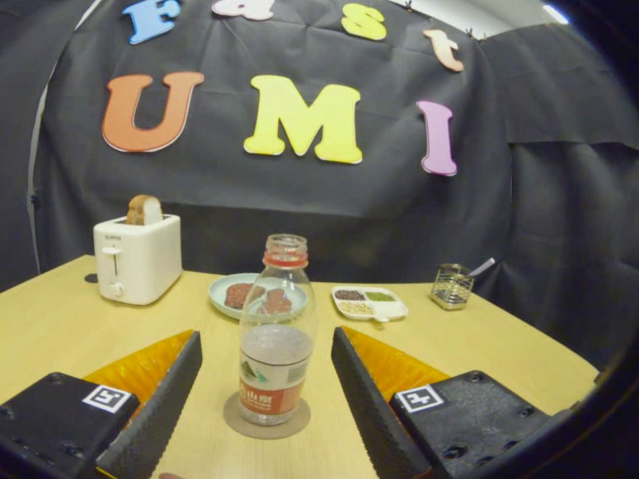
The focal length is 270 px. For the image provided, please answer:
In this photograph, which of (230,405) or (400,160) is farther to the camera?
(400,160)

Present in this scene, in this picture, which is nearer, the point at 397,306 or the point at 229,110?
the point at 397,306

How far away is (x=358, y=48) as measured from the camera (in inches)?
28.02

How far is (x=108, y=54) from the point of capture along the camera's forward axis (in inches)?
17.89

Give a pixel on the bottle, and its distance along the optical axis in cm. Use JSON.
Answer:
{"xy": [276, 336], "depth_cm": 17.1}

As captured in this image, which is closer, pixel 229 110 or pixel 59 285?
pixel 59 285

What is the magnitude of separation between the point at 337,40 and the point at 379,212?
72.7 cm

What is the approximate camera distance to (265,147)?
0.700 m

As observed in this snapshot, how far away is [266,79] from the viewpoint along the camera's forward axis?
664 millimetres

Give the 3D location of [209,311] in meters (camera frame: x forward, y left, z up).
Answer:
(0.462, 0.206, -0.163)

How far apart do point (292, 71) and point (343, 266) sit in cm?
73.4

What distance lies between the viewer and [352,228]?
80.2cm

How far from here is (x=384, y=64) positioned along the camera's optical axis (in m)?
0.745

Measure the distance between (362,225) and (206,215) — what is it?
461mm

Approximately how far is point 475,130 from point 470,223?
1.381 feet

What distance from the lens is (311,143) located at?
2.402 feet

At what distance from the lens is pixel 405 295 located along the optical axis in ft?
2.184

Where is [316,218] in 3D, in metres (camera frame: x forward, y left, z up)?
(0.768, 0.009, 0.068)
